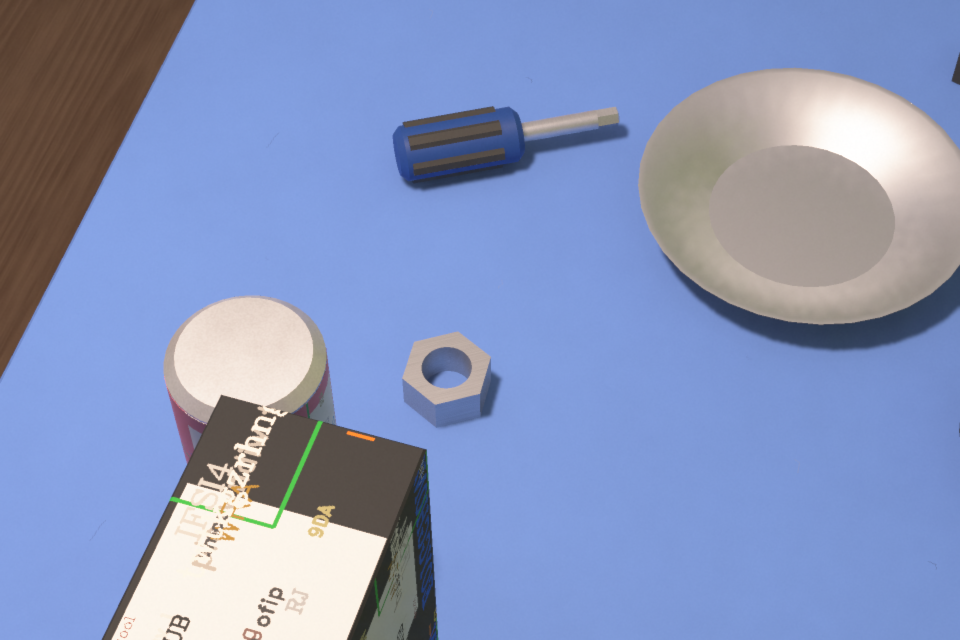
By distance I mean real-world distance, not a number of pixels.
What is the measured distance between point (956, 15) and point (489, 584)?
0.380 meters

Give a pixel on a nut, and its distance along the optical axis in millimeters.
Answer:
(441,360), 728 millimeters

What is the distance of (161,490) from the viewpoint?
70.1 cm

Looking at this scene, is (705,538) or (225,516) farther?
(705,538)

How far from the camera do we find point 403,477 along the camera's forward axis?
508mm

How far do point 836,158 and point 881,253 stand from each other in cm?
5.6

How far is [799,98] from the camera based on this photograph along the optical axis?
804 millimetres

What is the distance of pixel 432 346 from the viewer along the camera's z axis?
72.1 cm

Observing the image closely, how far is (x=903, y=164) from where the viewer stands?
30.94 inches

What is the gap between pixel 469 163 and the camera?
78.3 cm

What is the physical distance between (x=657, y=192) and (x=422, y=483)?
0.931ft

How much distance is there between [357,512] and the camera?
50.1cm

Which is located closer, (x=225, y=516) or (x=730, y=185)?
(x=225, y=516)

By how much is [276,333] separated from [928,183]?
33.3 cm

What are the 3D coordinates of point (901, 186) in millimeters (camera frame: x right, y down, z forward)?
(185, -59, 782)

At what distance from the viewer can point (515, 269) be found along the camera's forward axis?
2.513 ft

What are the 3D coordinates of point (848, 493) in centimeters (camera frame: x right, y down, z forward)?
(14.4, 6.8, 69.8)

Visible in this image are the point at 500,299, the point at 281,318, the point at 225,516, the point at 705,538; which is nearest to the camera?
the point at 225,516
